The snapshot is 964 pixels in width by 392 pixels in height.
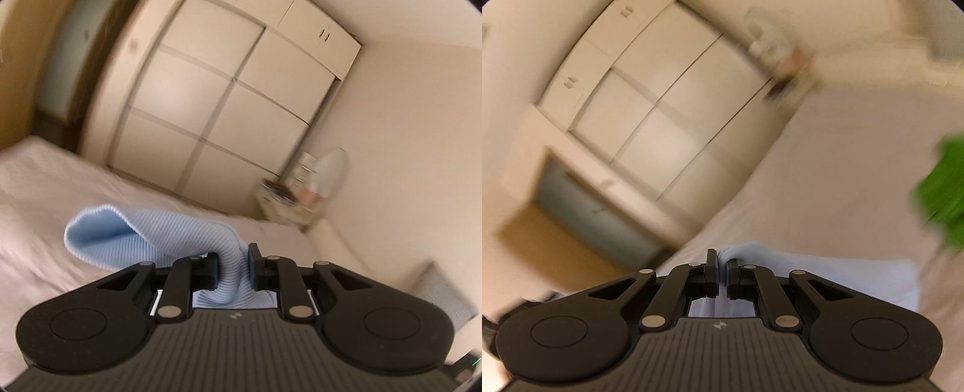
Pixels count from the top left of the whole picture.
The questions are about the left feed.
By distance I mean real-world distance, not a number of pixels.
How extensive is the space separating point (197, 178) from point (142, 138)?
2.197 ft

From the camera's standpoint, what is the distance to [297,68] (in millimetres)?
1780

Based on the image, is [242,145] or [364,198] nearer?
[364,198]

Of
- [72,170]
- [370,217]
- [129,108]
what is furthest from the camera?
[129,108]

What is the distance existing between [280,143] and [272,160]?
188 millimetres

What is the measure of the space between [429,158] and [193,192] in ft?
6.665

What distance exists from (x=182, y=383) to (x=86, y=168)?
4.567 feet

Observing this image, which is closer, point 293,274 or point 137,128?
point 293,274

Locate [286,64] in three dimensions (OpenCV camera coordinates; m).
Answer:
(0.430, -1.227, 1.760)

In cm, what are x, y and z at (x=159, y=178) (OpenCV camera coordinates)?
(-77.8, -21.4, 210.2)

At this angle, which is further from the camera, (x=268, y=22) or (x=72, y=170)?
(x=268, y=22)

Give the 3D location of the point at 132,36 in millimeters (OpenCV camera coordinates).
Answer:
(-875, -1340, 1340)

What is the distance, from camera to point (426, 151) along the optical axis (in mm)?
1036

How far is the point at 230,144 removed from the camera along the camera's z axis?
6.755ft

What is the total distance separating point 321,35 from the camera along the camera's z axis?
1.558 meters

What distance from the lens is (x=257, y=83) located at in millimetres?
1824

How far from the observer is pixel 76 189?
0.913m

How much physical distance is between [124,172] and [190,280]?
224.3 cm

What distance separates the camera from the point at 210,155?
2080 mm

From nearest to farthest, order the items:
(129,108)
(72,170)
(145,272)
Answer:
(145,272) < (72,170) < (129,108)

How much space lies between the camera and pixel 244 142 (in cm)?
206.1

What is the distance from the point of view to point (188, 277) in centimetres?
8.8

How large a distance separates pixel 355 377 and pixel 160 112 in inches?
82.91
